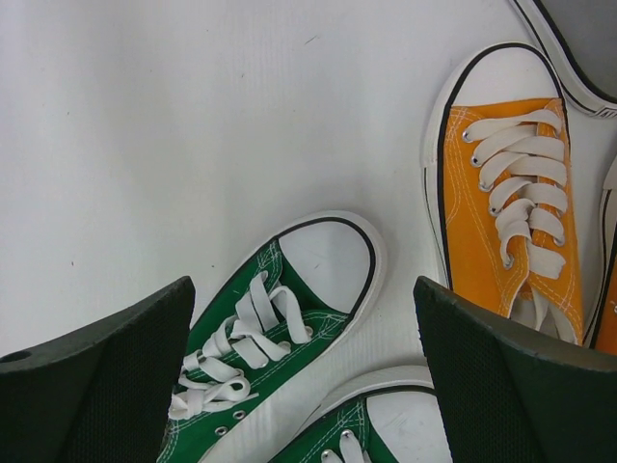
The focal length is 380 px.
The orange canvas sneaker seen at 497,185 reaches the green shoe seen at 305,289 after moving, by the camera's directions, 11.5 cm to the left, 6.6 cm down and 2.4 cm forward.
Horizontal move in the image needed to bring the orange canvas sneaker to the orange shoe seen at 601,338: right.
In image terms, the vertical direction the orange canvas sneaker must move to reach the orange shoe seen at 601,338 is down.
